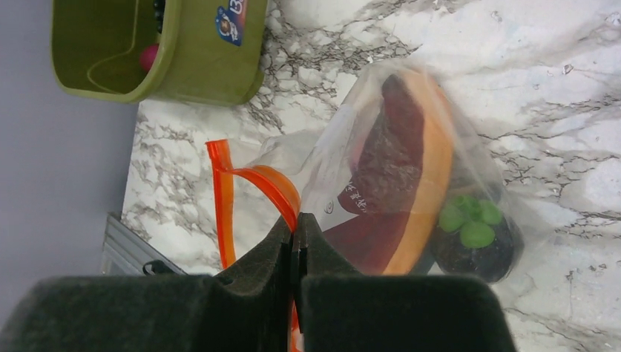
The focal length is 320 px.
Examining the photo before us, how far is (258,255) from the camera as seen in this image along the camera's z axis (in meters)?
0.09

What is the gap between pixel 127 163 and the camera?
69.4 centimetres

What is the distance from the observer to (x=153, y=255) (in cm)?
61.0

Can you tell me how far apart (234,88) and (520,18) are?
0.32 metres

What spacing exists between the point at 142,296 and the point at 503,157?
0.33 m

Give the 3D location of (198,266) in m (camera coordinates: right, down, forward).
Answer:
(-0.189, 0.152, 0.540)

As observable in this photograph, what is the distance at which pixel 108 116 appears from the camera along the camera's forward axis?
629 millimetres

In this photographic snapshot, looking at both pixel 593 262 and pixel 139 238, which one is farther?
pixel 139 238

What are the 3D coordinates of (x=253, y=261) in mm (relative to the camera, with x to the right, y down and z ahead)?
(-16, 23, 88)

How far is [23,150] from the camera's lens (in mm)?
540

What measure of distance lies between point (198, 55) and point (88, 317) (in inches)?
13.93

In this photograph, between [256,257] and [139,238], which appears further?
[139,238]

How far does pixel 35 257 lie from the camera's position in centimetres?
61.1

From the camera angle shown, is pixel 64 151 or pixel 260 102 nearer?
pixel 260 102

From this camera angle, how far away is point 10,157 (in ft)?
1.74

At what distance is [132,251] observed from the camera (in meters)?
0.65

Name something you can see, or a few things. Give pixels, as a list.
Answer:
- hot dog [415,177]

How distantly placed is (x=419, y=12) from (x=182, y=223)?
1.574 ft
